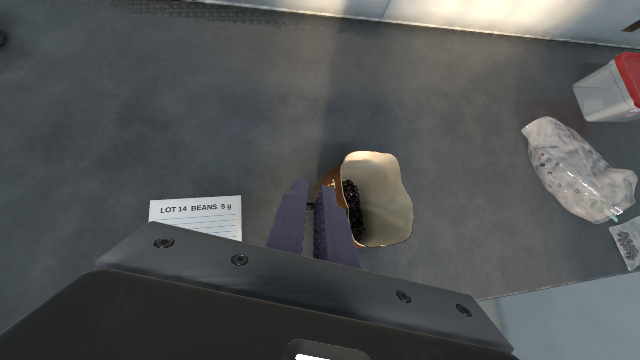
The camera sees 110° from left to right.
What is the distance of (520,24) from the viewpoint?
557mm

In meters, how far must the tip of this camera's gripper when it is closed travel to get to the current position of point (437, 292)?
0.12

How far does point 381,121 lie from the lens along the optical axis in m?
0.45

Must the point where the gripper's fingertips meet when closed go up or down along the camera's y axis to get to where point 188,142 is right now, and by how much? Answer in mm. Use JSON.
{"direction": "up", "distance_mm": 73}

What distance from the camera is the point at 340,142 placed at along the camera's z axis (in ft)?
1.37

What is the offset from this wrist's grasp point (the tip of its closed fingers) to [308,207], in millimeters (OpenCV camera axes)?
(-2, 10, -2)

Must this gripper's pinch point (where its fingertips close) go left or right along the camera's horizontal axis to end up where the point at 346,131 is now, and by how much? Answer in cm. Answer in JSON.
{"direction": "right", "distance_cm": 5.7}

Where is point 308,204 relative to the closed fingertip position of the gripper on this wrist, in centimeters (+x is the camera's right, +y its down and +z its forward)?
(-0.2, 0.7, -0.2)

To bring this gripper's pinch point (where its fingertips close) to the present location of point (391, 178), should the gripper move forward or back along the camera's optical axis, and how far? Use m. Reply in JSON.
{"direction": "forward", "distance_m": 0.089}

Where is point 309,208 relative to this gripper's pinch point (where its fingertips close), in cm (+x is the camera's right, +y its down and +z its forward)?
(-0.1, 1.1, -0.2)

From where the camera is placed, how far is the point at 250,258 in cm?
6.6

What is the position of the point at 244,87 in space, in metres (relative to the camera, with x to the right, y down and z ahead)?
(-0.136, -0.167, 0.408)

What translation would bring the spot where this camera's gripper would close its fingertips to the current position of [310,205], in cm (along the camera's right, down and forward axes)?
(0.0, 0.8, -0.2)

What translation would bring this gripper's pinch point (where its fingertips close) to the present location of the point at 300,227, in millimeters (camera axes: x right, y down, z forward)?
(-2, 11, -74)

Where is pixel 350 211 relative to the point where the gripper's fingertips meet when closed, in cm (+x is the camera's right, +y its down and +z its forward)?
(5.6, 3.8, 17.8)

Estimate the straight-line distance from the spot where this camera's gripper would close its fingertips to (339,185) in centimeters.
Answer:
6.8

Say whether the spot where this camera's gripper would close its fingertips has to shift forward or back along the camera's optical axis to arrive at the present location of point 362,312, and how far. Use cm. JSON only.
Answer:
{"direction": "back", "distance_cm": 12.6}
